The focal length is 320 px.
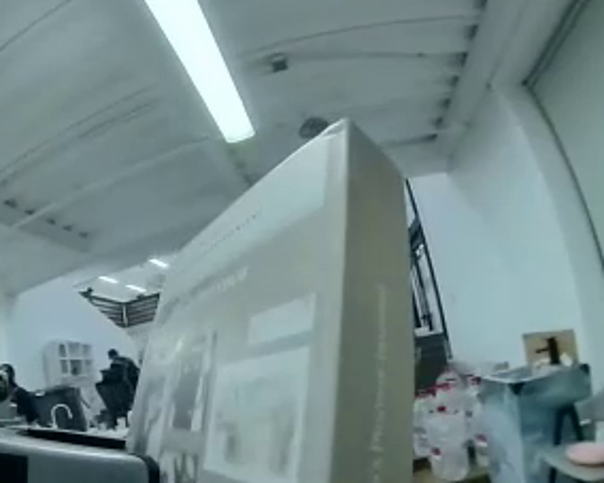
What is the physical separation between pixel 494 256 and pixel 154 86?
2.684 meters

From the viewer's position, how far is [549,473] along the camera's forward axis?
3.671 feet

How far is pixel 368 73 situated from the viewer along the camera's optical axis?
2162 mm

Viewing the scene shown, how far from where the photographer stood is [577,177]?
1.631 m

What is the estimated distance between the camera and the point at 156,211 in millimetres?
3124

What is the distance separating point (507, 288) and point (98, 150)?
10.562 feet

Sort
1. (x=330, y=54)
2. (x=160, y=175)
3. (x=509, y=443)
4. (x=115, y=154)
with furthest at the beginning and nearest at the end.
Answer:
(x=160, y=175) > (x=115, y=154) > (x=330, y=54) > (x=509, y=443)

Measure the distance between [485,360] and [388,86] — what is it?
98.14 inches

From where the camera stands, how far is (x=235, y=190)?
307.5 centimetres

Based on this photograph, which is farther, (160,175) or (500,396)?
(160,175)

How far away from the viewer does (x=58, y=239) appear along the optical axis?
2.782 metres

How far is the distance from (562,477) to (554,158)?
1815 millimetres

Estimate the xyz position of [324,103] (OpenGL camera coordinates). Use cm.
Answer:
(16.0, 100.8, -236.7)

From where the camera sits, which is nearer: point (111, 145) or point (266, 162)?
point (111, 145)

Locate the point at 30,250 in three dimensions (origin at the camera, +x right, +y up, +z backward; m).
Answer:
(-2.865, 0.083, -2.858)

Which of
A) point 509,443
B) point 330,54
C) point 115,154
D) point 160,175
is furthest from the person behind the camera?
point 160,175

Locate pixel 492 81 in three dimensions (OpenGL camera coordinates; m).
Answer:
(1.239, 1.125, -1.989)

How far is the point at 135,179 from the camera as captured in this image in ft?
8.572

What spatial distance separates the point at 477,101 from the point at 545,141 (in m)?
0.623

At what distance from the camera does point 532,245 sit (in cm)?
188.3

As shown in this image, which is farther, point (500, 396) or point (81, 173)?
point (81, 173)

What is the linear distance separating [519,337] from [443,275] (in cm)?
153.6

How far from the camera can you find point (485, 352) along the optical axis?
264.9 centimetres
